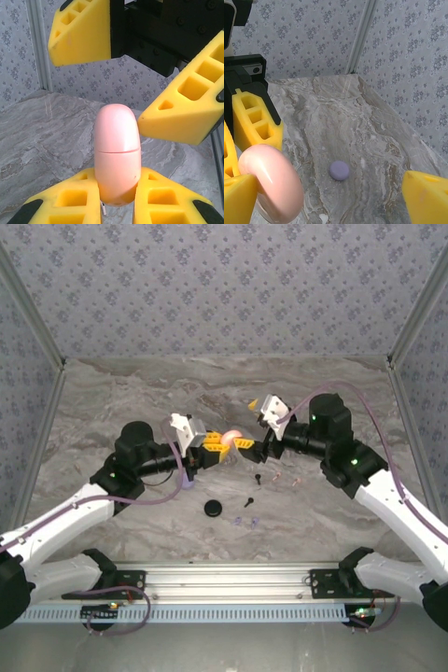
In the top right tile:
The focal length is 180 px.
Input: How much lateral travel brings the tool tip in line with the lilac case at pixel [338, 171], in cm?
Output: 2.5cm to the right.
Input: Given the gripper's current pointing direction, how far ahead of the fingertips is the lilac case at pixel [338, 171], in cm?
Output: Approx. 26.3cm.
